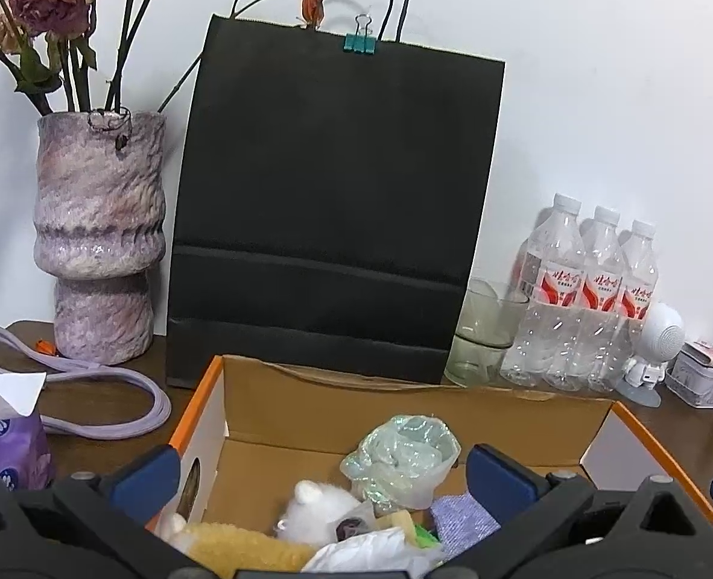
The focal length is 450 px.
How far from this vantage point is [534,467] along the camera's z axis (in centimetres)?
33.9

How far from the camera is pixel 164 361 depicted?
16.20 inches

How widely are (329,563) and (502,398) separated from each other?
22.2 cm

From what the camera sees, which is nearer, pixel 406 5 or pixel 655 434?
pixel 406 5

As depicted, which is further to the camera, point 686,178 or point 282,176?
point 686,178

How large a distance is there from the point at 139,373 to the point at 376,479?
22.4 centimetres

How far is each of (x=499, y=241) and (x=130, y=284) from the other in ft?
1.29

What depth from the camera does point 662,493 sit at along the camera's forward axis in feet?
0.24

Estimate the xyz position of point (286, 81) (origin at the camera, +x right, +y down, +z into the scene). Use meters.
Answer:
(-0.053, -0.168, 0.331)

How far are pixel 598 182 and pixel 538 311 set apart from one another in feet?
0.61

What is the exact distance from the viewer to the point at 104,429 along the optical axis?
0.28 meters

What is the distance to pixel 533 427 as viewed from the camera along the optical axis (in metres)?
0.33

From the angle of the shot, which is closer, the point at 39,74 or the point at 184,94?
the point at 39,74

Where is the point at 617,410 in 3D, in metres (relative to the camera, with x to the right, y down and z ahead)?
(0.219, 0.094, 0.320)

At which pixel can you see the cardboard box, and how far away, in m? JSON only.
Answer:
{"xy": [447, 408], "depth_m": 0.314}

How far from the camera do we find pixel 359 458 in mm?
274

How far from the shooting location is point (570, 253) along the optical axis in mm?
457

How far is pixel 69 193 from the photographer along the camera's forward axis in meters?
0.31
